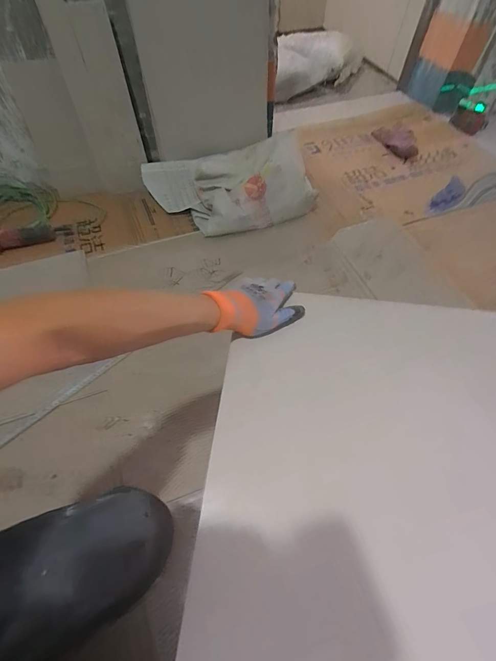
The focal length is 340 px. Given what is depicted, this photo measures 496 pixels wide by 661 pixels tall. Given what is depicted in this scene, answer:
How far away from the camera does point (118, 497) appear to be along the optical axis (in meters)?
0.419

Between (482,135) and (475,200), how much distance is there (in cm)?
34.7

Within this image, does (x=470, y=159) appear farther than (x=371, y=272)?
Yes

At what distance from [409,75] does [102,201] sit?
153.0 cm

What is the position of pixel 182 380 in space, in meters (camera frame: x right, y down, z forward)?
(-0.163, 0.125, 0.857)

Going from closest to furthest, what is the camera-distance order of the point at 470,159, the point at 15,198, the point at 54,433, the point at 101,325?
the point at 101,325, the point at 54,433, the point at 15,198, the point at 470,159

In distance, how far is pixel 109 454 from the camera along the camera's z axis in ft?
2.521

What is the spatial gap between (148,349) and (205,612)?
631 mm

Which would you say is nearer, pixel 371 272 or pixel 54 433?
pixel 54 433

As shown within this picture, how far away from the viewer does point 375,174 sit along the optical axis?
1273 mm

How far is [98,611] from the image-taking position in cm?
36.1

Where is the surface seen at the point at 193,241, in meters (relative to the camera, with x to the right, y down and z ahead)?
(-0.178, -0.287, 1.116)

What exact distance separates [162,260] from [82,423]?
537 mm

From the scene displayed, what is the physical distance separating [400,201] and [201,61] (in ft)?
2.530

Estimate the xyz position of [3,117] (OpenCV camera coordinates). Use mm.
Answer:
(-738, -644, 1043)

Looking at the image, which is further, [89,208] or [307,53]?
[307,53]

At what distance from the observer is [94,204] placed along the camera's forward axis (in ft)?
3.939

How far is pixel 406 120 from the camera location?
1377 millimetres

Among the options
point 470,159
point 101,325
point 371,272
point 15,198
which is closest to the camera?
point 101,325

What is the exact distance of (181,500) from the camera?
0.725 meters

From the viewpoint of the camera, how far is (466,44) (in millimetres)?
1312

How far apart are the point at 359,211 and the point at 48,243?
3.369ft

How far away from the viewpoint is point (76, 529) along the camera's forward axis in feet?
1.241
